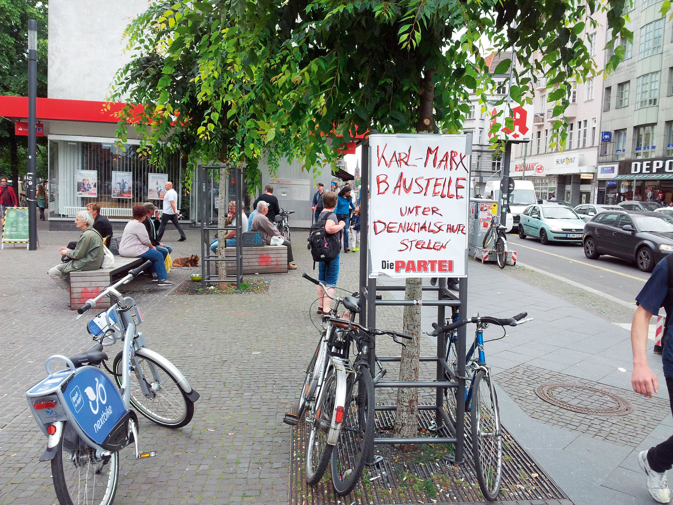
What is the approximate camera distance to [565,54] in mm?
3750

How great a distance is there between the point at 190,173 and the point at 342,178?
1782 centimetres

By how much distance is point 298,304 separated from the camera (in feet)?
28.5

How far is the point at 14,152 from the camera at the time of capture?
28.5m

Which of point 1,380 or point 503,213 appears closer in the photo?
point 1,380

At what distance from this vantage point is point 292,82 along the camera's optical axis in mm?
3883

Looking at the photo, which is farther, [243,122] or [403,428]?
[243,122]

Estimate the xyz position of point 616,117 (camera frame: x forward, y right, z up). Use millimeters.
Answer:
(38594, 19785, 9543)

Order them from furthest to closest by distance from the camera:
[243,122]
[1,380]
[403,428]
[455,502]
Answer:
[243,122] > [1,380] > [403,428] > [455,502]

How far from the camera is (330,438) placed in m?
3.21

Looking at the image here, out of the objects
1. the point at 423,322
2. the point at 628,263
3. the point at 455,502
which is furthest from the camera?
the point at 628,263

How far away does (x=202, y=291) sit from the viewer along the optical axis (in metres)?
9.60

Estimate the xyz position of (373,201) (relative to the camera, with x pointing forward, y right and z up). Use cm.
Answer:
(348, 23, 33)

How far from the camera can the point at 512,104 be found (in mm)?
12281

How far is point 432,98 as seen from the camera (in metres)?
3.77

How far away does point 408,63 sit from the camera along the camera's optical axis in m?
3.59

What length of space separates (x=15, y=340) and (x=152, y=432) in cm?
332

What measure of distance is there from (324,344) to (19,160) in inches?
1789

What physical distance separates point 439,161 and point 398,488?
6.80 feet

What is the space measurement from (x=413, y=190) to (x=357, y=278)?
764 centimetres

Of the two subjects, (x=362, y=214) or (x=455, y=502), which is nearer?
(x=455, y=502)

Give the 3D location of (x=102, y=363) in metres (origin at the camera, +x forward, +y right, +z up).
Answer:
(4.08, -1.75, -0.83)

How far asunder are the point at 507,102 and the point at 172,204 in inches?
525
